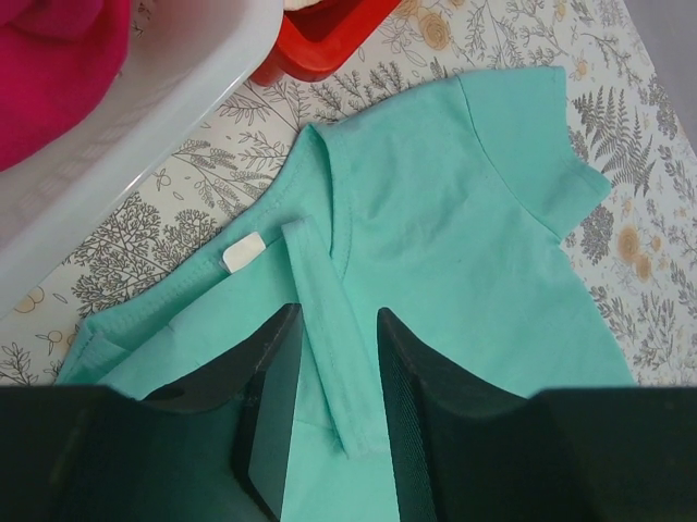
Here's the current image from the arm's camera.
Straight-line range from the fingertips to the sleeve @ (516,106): 308 millimeters.
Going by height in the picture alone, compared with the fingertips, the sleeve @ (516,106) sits higher.
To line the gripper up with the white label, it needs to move 56 millimeters left.
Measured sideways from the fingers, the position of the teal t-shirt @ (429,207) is 69 millimeters right.
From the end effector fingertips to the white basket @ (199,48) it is 114 millimeters.
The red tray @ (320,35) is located 140 millimeters from the end effector's fingertips.
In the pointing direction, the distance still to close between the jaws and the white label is 84 millimeters.
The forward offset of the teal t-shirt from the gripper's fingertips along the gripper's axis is 161 millimeters.
